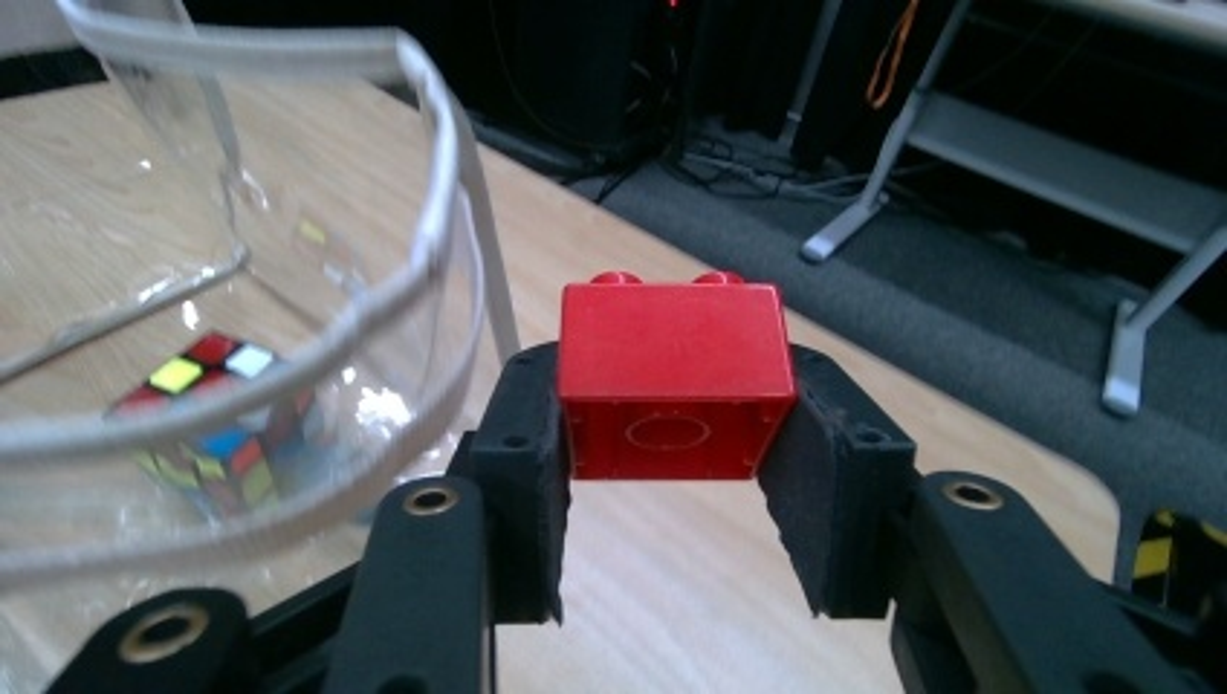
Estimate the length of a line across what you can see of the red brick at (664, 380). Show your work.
Physical size ≈ 3.2 cm
Endpoints: (559, 380), (794, 380)
Apparent size = 794 - 559 = 235 px
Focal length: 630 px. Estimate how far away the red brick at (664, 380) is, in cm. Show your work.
Depth = focal length × physical size / apparent size = 630 × 3.2 / 235 = 8.6 cm
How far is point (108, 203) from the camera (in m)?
0.419
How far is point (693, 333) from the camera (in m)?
0.090
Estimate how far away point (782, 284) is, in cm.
159.7
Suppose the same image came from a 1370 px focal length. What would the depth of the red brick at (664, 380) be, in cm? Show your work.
Depth = focal length × physical size / apparent size = 1370 × 3.2 / 235 = 18.7 cm
